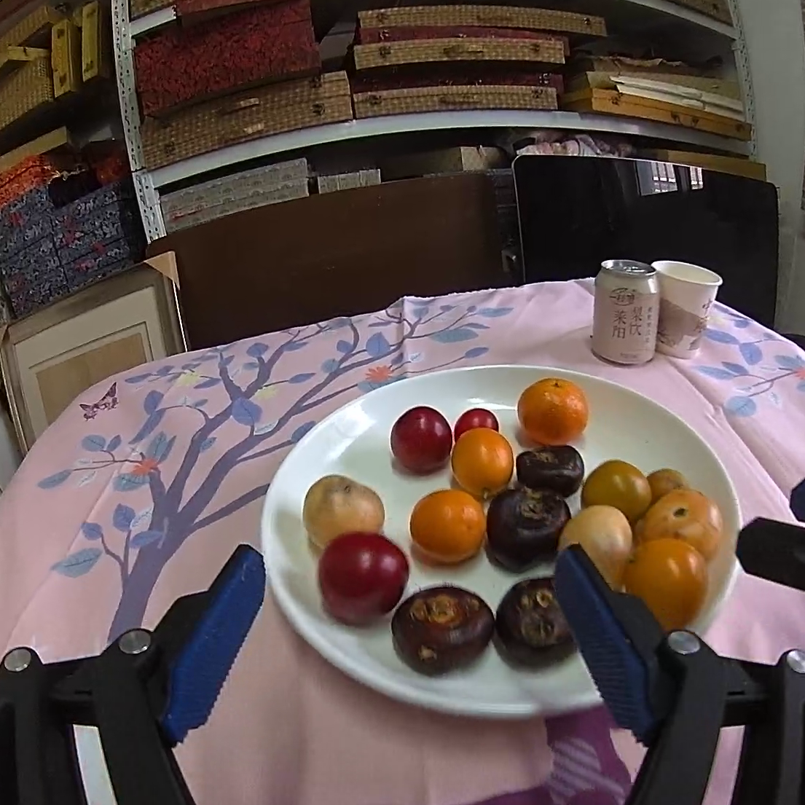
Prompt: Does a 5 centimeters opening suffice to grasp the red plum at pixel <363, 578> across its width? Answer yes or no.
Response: yes

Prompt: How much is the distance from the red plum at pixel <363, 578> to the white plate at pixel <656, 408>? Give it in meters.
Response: 0.216 meters

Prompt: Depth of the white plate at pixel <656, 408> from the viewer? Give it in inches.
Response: 10.4 inches

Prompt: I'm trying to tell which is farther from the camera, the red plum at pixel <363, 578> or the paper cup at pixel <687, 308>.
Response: the paper cup

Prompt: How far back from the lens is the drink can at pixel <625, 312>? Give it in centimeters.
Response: 35.6 centimeters

